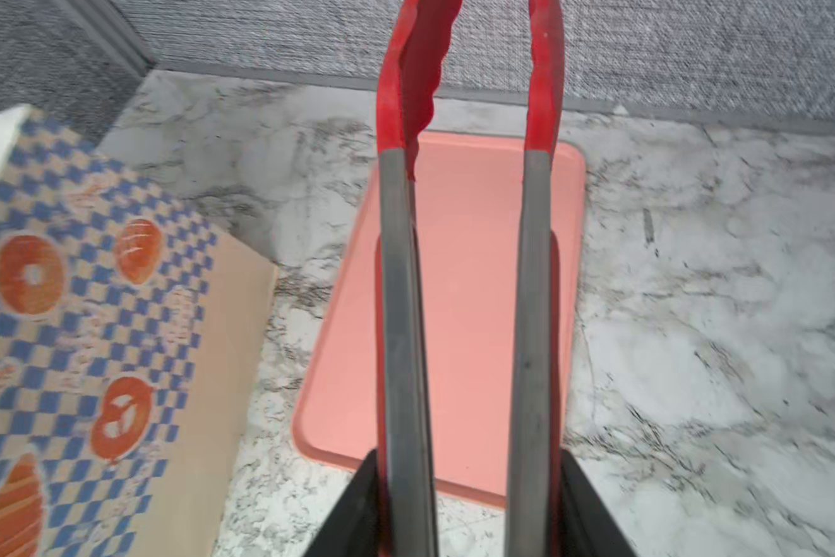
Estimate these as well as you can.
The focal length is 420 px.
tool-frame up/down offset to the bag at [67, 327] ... Down: 3.7 inches
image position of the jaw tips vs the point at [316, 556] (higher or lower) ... Higher
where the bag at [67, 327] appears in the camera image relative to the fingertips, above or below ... Above
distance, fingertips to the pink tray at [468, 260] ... 15.6 inches
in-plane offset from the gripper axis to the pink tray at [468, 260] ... Right: 0.1 inches and down: 6.3 inches
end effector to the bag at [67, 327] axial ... 6.7 inches
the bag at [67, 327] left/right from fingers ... Left: 10.6 inches
